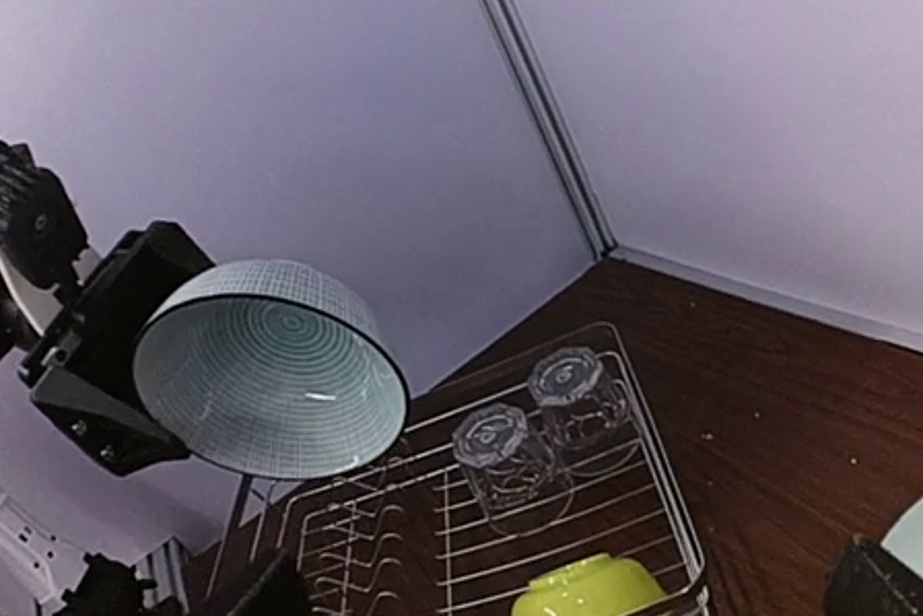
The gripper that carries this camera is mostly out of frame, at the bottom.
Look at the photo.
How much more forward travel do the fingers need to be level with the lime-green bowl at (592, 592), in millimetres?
200 millimetres
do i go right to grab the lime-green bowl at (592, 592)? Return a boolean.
true
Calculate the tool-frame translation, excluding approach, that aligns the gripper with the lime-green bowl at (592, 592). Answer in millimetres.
19 millimetres right; 278 millimetres down
